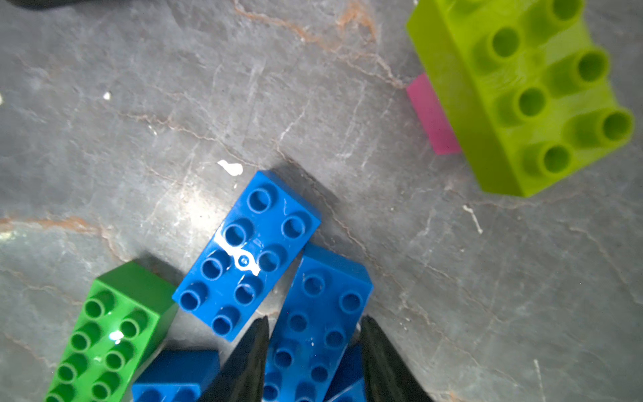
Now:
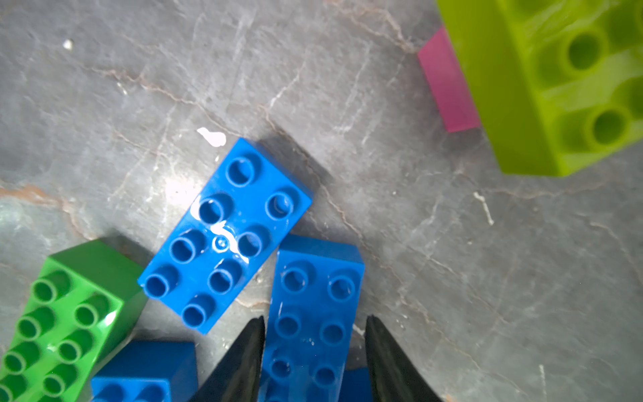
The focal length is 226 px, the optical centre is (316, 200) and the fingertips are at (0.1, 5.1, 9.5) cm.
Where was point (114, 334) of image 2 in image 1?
[150, 345]
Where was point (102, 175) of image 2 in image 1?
[136, 205]
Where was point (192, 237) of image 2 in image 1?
[219, 257]
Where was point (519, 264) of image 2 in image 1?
[508, 268]
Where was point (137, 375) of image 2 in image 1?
[170, 380]
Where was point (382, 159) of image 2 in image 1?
[380, 180]
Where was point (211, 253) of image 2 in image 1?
[235, 270]
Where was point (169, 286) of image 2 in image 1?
[200, 301]
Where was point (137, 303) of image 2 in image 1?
[168, 317]
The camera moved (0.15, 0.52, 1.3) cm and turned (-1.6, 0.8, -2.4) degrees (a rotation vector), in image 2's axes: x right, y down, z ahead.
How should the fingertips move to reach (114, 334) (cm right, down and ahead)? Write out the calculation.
In image 1: (150, 345)
Lens distortion: small
Without the rotation = (150, 345) rotated by (1.6, -0.8, 2.4) degrees = (142, 331)
Parallax in x = 142 - 114 = 28 px
Pixels from centre = 142 - 316 = -174 px
Depth = (focal length * move right - pixels from centre * move ahead) / parallax = (226 * 0.15 - (-174) * 1.3) / 28 = (33.9 - (-226.2)) / 28 = 260.1 / 28 = 9.3 cm
Right of the camera ~ -8.3 cm
Down from the camera ~ 5.2 cm
Offset = (right, down, depth) - fingertips = (-8.3, 5.2, 9.3) - (0.1, 5.1, 9.5) = (-8.4, 0.1, -0.2) cm
Between the fingers? no
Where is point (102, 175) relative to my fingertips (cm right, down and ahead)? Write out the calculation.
In image 1: (136, 205)
Lens distortion: small
Without the rotation = (136, 205) rotated by (1.6, -0.8, 2.4) degrees = (131, 191)
Parallax in x = 131 - 102 = 29 px
Pixels from centre = 131 - 316 = -185 px
Depth = (focal length * move right - pixels from centre * move ahead) / parallax = (226 * 0.15 - (-185) * 1.3) / 29 = (33.9 - (-240.5)) / 29 = 274.4 / 29 = 9.5 cm
Right of the camera = (x - centre x) * depth / focal length = (102 - 316) * 9.5 / 226 = -9.0 cm
Down from the camera = (y - centre y) * depth / focal length = (175 - 200) * 9.5 / 226 = -1.1 cm
Offset = (right, down, depth) - fingertips = (-9.0, -1.1, 9.5) - (0.1, 5.1, 9.5) = (-9.1, -6.2, 0.0) cm
Between the fingers? no
